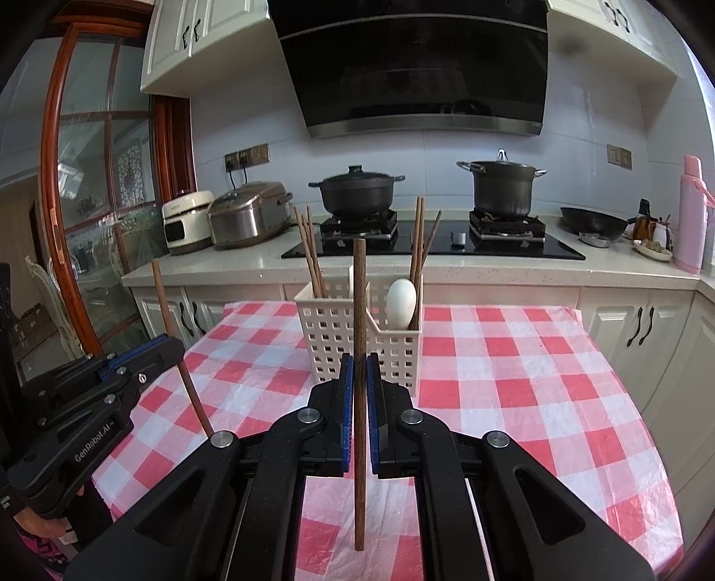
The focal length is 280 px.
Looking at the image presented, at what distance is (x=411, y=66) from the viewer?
666mm

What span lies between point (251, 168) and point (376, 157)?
59.1 cm

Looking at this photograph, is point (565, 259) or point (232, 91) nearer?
point (565, 259)

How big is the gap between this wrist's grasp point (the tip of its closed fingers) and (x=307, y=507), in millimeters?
202

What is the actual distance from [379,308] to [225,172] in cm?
122.8

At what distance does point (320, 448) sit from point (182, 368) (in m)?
0.141

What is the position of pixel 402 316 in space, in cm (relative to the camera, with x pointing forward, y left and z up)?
(32.7, -5.2, -2.5)

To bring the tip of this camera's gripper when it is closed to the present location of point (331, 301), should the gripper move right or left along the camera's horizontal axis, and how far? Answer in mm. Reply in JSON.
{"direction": "left", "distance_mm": 32}

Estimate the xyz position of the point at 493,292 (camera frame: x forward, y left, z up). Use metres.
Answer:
(0.548, -0.289, 0.008)

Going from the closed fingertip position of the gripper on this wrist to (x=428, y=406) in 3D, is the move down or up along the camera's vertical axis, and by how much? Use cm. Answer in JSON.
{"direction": "down", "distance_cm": 10.8}

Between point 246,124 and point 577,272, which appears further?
point 246,124

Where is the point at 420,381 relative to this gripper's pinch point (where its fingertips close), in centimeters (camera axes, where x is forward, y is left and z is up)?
(24.9, -8.8, -8.8)

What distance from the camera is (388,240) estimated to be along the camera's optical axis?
0.750m

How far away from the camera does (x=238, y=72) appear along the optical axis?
91.9cm

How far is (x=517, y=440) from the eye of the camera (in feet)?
0.832

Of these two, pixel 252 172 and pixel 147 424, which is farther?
pixel 252 172

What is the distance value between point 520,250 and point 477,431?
1.620 feet

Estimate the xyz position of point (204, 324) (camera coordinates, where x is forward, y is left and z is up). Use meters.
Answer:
(0.804, 0.508, -0.094)

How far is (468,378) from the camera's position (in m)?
0.369

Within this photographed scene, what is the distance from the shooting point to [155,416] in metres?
0.321

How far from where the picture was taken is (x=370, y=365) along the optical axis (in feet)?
0.372

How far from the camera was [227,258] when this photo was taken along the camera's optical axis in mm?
793

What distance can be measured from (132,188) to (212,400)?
4.483ft

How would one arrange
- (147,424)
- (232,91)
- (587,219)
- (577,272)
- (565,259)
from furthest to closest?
(232,91) → (587,219) → (565,259) → (577,272) → (147,424)

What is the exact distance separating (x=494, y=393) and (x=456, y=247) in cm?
40.2

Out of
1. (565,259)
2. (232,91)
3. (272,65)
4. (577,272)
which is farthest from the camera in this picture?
(232,91)

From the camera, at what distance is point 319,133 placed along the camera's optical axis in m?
0.932
